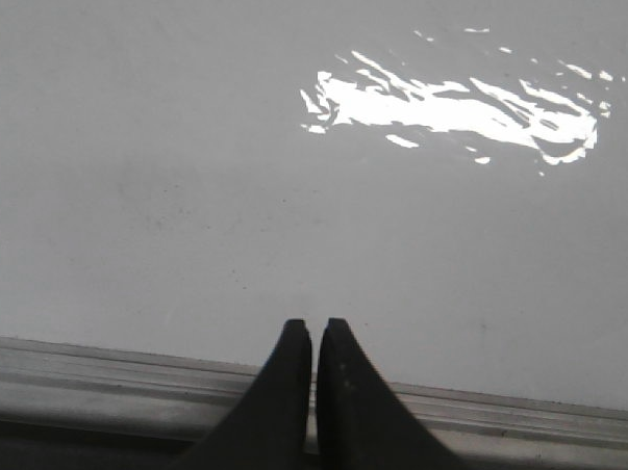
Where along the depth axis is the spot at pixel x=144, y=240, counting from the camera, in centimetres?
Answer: Approximately 16.4 cm.
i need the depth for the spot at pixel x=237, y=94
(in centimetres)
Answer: Approximately 17.3 cm.
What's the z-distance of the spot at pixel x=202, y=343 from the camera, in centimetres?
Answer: Approximately 16.1 cm.
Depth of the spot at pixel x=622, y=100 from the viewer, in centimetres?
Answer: Approximately 18.2 cm.
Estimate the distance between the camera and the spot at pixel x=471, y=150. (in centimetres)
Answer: Approximately 17.6 cm.
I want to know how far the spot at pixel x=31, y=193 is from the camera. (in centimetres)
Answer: Approximately 16.4 cm.
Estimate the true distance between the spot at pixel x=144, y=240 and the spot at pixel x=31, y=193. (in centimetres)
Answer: Approximately 3.8 cm.
